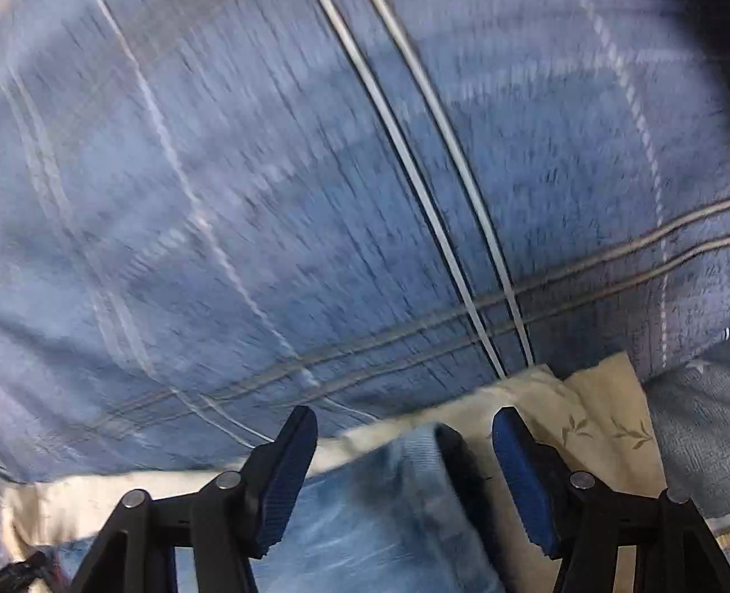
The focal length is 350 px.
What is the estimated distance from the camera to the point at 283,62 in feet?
0.28

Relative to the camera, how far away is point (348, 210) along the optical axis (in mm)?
106

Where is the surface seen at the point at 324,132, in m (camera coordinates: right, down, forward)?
(-0.013, -0.049, 0.095)

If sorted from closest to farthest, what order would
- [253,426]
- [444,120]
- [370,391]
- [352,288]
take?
[444,120], [352,288], [370,391], [253,426]

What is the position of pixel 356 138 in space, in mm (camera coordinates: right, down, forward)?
(-3, -47, 95)

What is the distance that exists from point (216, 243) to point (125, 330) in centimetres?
7.6

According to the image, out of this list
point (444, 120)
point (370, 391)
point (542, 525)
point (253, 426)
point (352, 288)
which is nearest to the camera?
point (542, 525)

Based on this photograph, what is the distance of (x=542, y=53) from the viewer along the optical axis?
0.246ft

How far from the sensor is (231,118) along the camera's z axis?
9.5 centimetres

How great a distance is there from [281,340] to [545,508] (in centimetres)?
10.6

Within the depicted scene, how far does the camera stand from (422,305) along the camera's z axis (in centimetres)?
11.7

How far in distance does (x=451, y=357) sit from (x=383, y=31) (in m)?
0.11

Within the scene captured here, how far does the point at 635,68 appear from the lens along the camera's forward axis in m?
0.07

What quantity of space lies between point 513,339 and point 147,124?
0.516ft

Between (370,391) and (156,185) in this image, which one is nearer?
(156,185)

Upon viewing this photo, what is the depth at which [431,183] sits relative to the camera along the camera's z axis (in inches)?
3.89

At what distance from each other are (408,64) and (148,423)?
0.22 m

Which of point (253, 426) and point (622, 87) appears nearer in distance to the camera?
point (622, 87)

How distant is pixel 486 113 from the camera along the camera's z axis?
0.285 feet

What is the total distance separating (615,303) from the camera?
0.11 meters

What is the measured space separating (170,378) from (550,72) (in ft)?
0.65

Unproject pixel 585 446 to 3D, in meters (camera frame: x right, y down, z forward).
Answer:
(0.075, 0.051, 0.094)

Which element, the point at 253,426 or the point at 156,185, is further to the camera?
the point at 253,426
